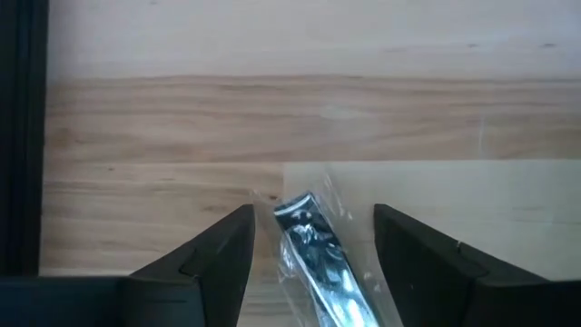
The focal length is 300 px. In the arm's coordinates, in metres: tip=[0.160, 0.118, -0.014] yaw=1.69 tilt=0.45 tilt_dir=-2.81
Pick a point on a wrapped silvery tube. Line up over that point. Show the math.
Wrapped silvery tube: pixel (312, 250)
Going straight down, the gripper lands at: (319, 216)
Error right in the image ~ -0.003 m
Error up in the image ~ -0.013 m
Image right, in the arm's axes = (cos(yaw), sin(yaw)) = (cos(1.69), sin(1.69)) = (-0.119, 0.993)
Image up, in the arm's axes = (-sin(yaw), cos(yaw)) = (-0.993, -0.119)
Move = error right * image right + error up * image up = -0.003 * (-0.119, 0.993) + (-0.013) * (-0.993, -0.119) = (0.013, -0.001) m
Target = tip + move = (0.160, 0.118) + (0.013, -0.001) = (0.173, 0.117) m
Distance to move = sqrt(0.013**2 + (-0.001)**2) = 0.013 m
Lined up to begin with (within 0.02 m)? 0.013 < 0.02, so yes
